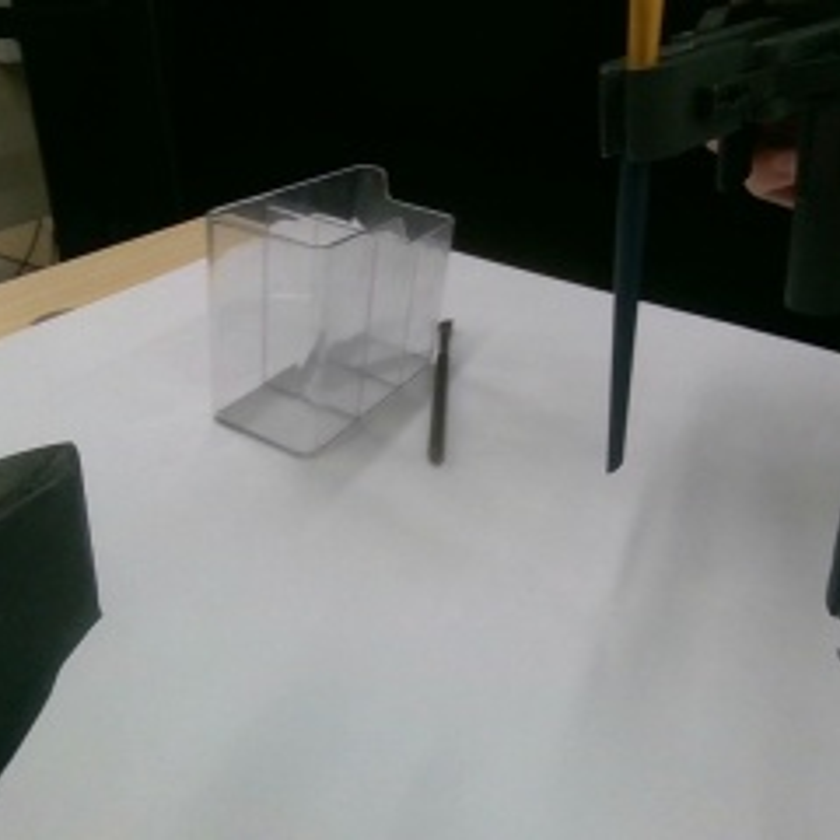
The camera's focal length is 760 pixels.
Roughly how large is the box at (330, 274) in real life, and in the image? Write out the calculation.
Physical size: about 14.0 cm
Edge pixels: (330, 173), (330, 446)
Size in pixels = 446 - 173 = 273 px
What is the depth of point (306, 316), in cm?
31.0
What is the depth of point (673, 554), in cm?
31.6
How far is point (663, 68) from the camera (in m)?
0.19
